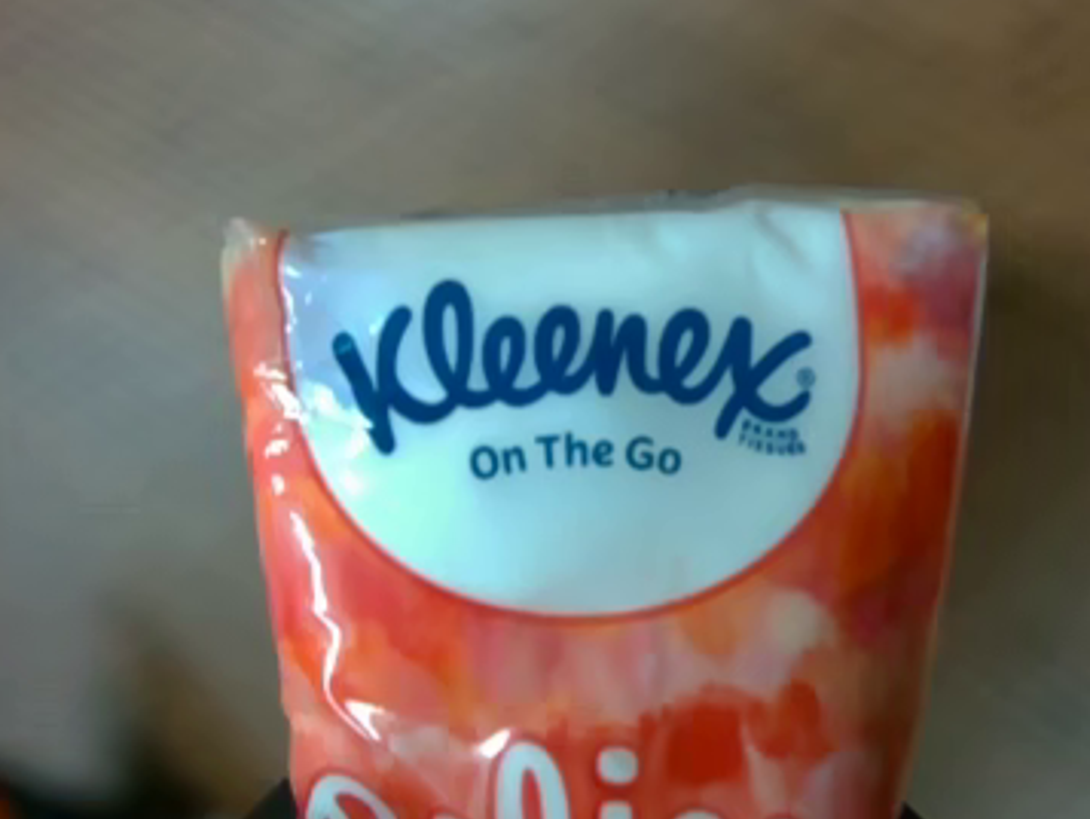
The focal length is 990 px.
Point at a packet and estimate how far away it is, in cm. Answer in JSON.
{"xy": [606, 411], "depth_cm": 6.3}
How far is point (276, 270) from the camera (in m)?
0.064
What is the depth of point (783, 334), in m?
0.062
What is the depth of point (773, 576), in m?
0.064
